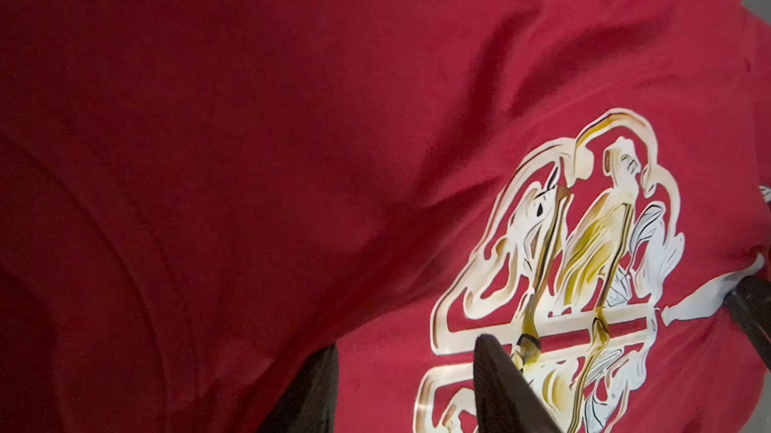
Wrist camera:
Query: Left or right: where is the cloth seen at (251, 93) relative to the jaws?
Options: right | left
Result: left
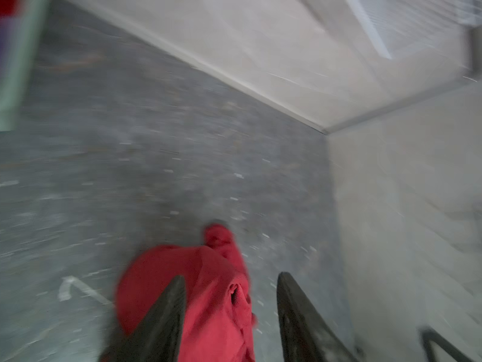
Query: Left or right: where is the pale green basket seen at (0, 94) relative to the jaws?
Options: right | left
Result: left
